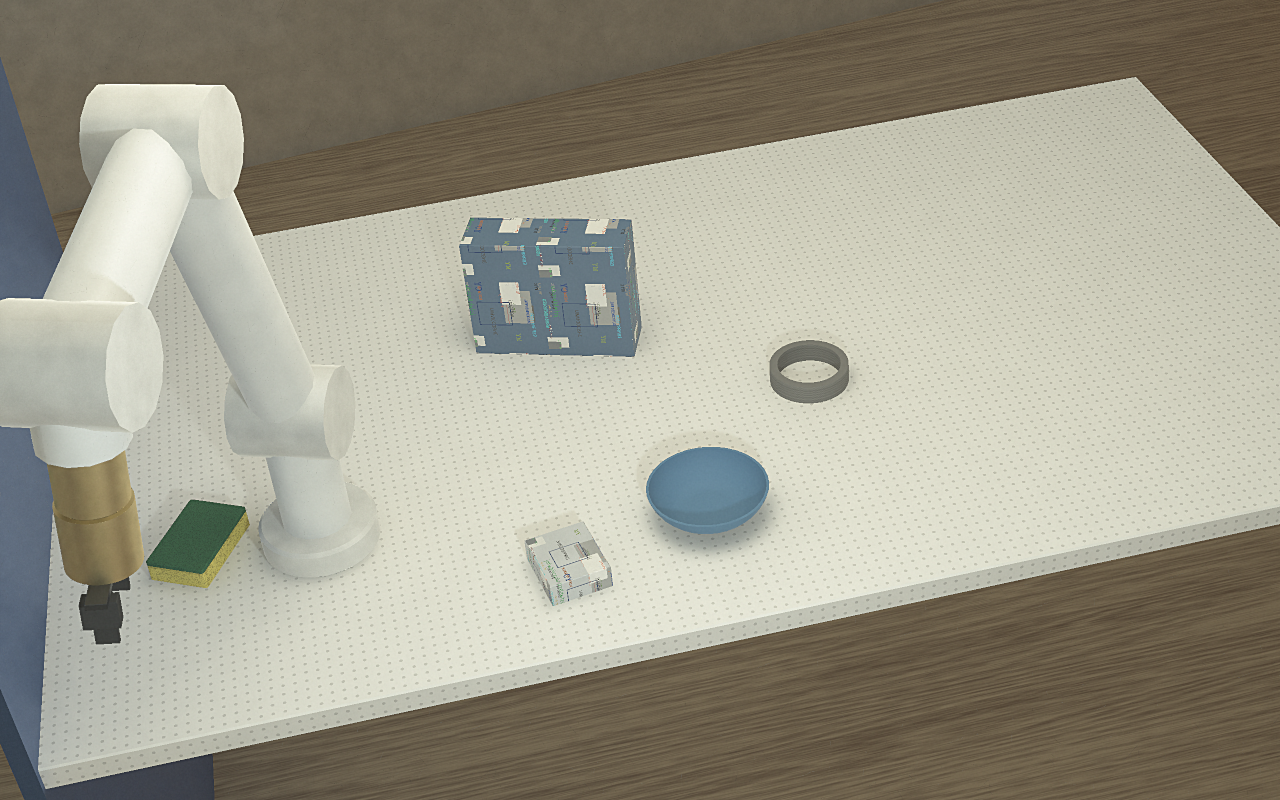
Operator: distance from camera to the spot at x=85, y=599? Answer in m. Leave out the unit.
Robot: 1.47
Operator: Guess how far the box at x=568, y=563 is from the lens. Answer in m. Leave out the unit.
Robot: 1.94
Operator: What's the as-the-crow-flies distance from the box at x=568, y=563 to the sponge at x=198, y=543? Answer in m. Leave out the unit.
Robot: 0.42
